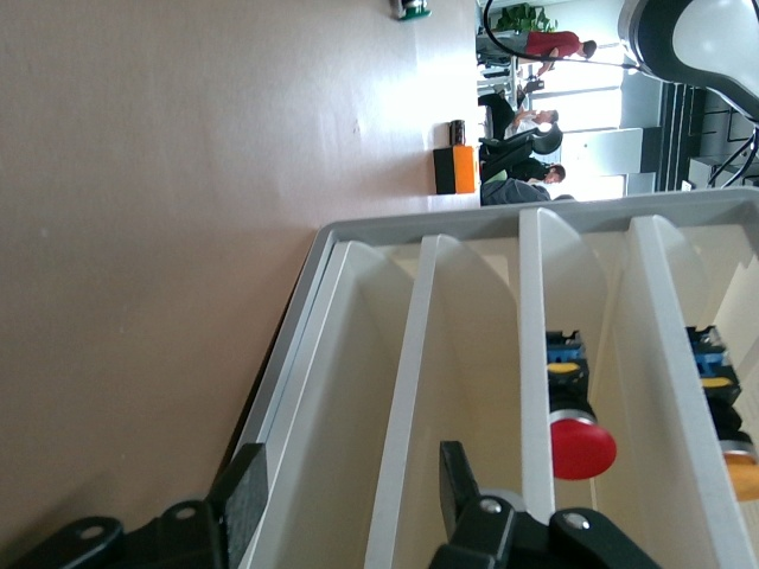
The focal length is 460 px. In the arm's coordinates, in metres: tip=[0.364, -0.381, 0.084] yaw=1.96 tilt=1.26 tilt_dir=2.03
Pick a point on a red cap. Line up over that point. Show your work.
Red cap: at (584, 445)
Spot straight below the gripper: (153, 439)
Error right in the image ~ 0.078 m
Error up in the image ~ -0.013 m
Image right, in the arm's axes = (cos(yaw), sin(yaw)) = (cos(1.96), sin(1.96)) = (-0.379, 0.925)
Image up, in the arm's axes = (-sin(yaw), cos(yaw)) = (-0.925, -0.379)
Move = error right * image right + error up * image up = 0.078 * (-0.379, 0.925) + (-0.013) * (-0.925, -0.379) = (-0.018, 0.077) m
New position = tip + move = (0.364, -0.381) + (-0.018, 0.077) = (0.346, -0.304) m
Distance to move = sqrt((-0.018)**2 + 0.077**2) = 0.079 m
Already lined up (within 0.02 m)? 0.079 >= 0.02, so no
